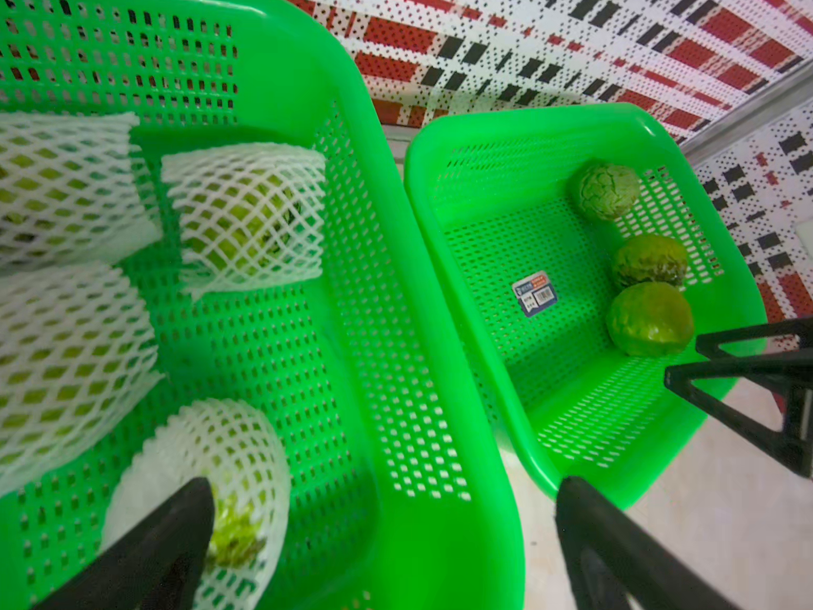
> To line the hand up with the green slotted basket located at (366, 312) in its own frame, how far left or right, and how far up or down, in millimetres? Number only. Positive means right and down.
-12, 29
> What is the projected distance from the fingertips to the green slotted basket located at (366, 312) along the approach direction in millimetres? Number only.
147
